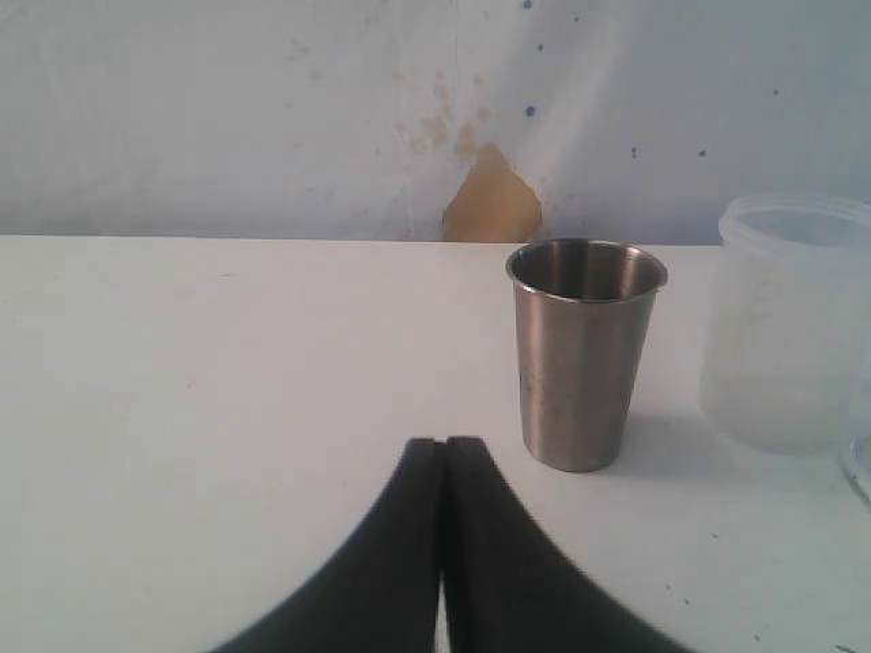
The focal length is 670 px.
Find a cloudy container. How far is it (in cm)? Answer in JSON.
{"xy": [788, 321], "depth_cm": 37.2}
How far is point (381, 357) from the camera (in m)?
0.52
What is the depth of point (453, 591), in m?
0.09
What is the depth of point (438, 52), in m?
0.66
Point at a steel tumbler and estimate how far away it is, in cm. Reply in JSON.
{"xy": [585, 355], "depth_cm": 35.4}
